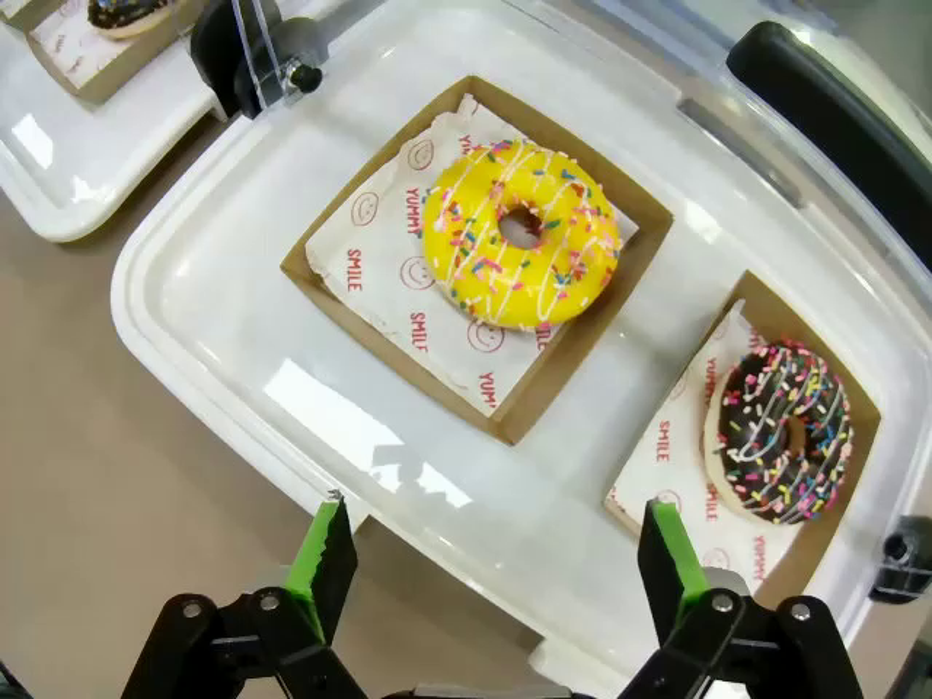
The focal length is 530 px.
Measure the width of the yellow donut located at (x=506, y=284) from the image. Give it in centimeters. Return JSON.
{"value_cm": 9.1}
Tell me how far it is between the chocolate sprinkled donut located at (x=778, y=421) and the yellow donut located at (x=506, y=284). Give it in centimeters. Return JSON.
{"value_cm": 14.7}
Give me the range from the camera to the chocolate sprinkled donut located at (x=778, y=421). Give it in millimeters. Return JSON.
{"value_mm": 223}
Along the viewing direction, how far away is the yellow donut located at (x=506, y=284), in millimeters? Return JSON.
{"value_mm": 225}
